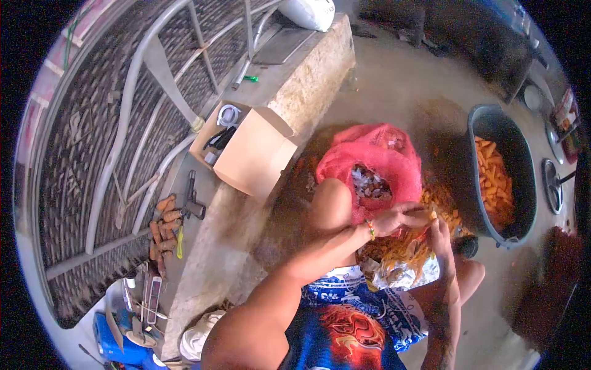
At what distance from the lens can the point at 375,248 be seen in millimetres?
775

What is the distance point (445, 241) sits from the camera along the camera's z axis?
363 mm

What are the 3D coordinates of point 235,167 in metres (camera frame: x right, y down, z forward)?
(-0.229, -0.089, 0.613)

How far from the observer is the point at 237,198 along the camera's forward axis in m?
0.76

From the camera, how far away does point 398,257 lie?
2.370 ft

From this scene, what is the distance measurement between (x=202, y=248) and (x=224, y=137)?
47.4 cm

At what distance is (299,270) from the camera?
0.39 meters

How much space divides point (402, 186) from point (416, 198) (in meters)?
0.08

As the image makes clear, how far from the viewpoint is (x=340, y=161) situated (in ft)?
2.35

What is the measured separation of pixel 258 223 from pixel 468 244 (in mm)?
1162

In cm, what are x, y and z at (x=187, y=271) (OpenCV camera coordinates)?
(-49.0, 32.9, 64.5)

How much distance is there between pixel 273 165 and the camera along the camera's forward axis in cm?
72.6

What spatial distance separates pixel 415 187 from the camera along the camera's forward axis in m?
0.62

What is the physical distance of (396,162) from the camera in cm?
64.0

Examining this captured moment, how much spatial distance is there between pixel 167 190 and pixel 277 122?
574 millimetres

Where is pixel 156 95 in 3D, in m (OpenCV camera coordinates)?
(-0.423, -0.284, 0.365)
